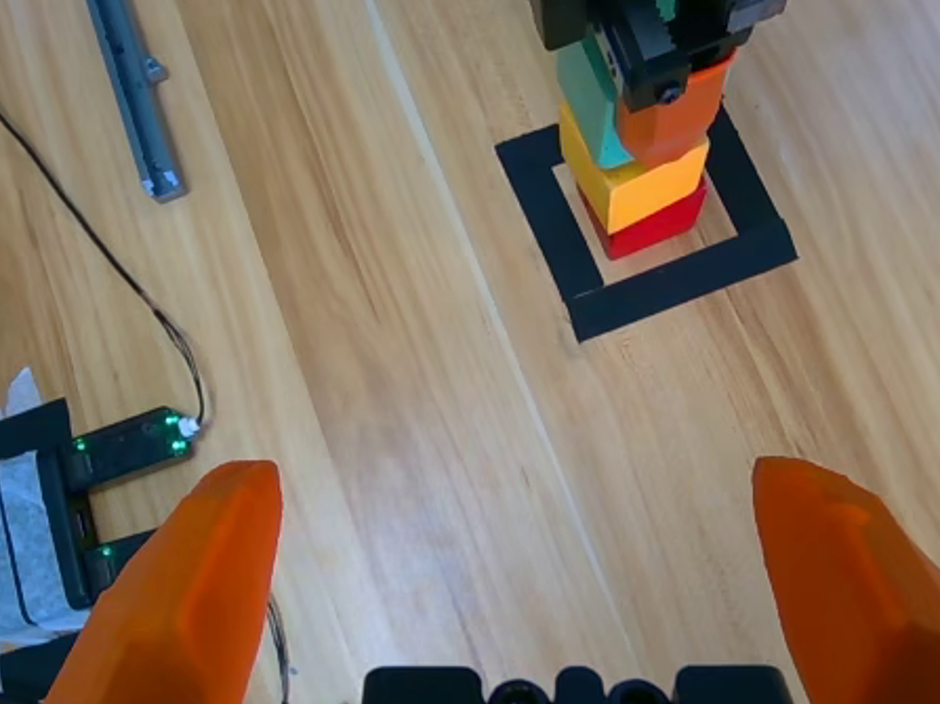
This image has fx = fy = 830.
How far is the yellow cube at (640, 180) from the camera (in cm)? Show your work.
Actual span ≈ 4.9 cm
Endpoints: (567, 163), (689, 193)
Apparent span = √((689 - 567)² + (193 - 163)²) = 126 px
Distance from the camera = focal length × actual span / apparent span = 830 × 4.9 / 126 = 32.3 cm
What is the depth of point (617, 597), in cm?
34.2
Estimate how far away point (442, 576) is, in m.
0.350
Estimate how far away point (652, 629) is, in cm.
33.9
